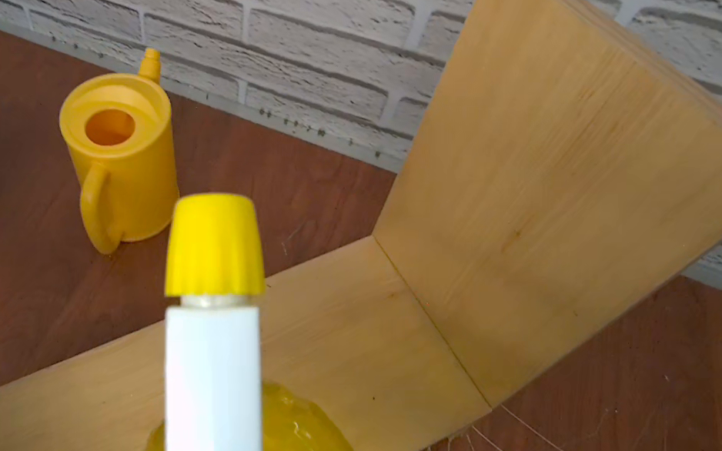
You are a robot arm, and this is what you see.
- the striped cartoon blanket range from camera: No striped cartoon blanket in this image.
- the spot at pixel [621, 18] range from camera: 48.6 cm.
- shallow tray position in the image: Not in frame.
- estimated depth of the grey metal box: Not found.
